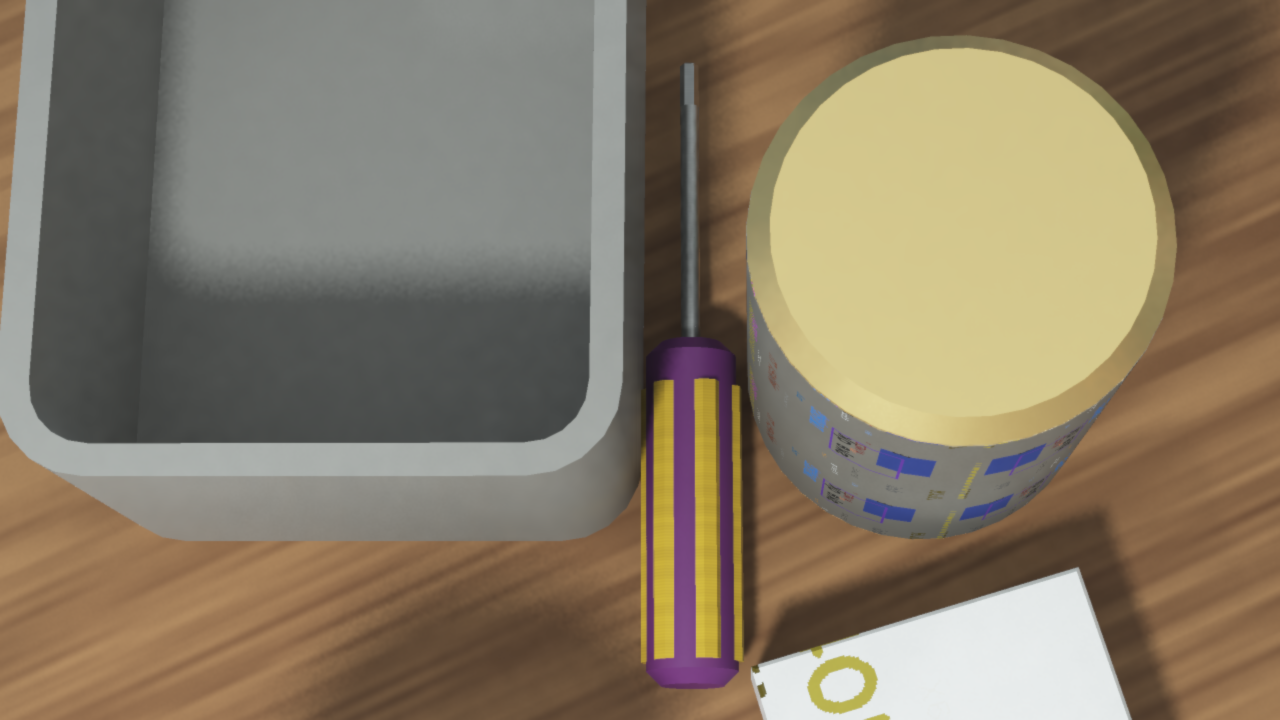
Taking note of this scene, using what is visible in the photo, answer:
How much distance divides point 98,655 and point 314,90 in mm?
135

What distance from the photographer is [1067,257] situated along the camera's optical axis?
0.377m

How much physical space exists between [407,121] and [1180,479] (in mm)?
189

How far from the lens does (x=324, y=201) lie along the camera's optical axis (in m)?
0.499

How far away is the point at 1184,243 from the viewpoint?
1.607 ft

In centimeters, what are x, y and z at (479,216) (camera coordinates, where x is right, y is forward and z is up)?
(-3.6, 49.6, 3.2)

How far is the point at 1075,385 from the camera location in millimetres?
372

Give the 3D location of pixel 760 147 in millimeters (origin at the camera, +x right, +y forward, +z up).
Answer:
(27, 500, 48)

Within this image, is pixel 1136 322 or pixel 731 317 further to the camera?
pixel 731 317

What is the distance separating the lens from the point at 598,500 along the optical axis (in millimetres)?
450

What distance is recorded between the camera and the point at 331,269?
495 millimetres

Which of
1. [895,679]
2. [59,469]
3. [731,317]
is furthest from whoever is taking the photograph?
[731,317]

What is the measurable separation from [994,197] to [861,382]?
0.040m

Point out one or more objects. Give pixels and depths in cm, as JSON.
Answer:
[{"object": "screwdriver", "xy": [691, 474], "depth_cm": 46.2}]

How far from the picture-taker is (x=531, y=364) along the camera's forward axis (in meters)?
0.487

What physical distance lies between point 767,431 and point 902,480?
0.056 metres

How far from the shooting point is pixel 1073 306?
375 mm

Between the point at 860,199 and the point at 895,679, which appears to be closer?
the point at 860,199
